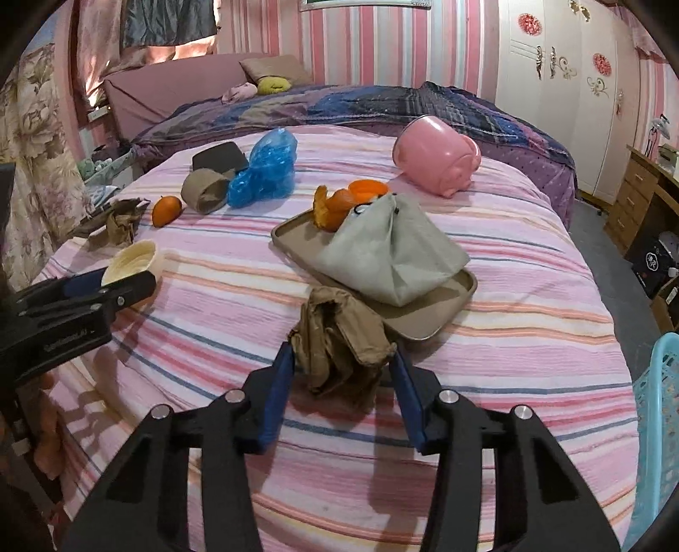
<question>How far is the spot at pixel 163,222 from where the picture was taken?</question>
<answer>24.2 cm</answer>
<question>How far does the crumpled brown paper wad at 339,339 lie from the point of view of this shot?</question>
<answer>10.8 cm</answer>
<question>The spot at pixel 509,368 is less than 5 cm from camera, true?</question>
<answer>no</answer>
